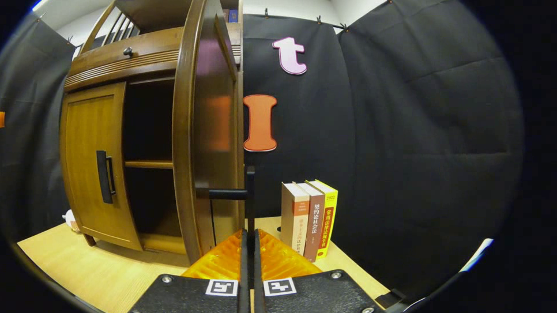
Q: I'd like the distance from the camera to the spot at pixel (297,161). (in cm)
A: Roughly 100.1 cm.
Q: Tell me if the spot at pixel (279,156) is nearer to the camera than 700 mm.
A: no
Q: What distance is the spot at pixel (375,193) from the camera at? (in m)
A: 0.905 m.
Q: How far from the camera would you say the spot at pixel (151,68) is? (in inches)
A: Approximately 11.9 in.
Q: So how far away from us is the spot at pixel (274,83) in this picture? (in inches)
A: About 37.1 in from the camera.
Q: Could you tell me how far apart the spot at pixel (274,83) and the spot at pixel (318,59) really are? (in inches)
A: Roughly 14.7 in in a straight line.
